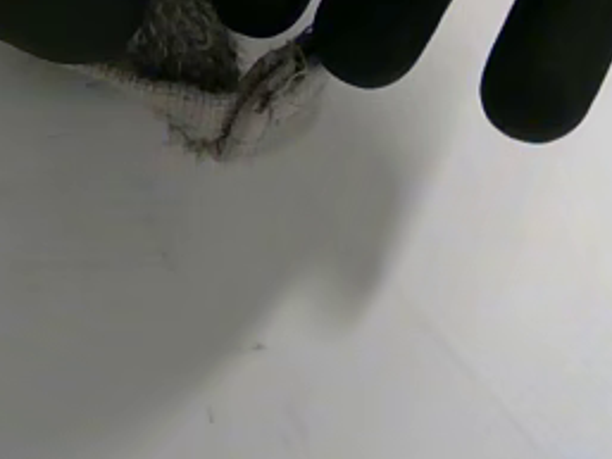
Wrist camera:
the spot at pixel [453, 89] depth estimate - 21.1 centimetres
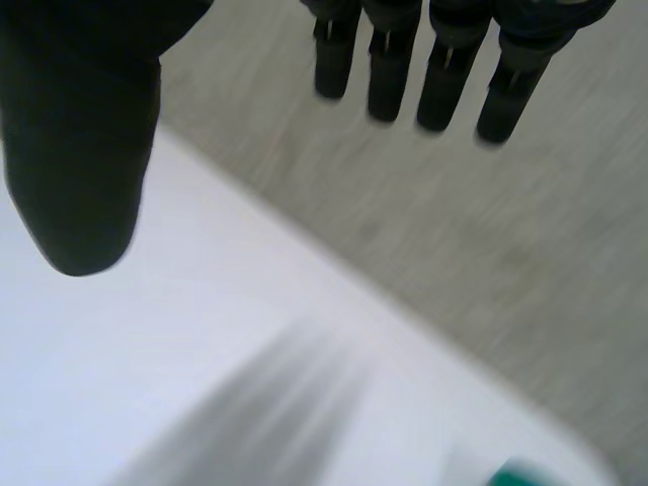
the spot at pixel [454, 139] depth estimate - 53.6 centimetres
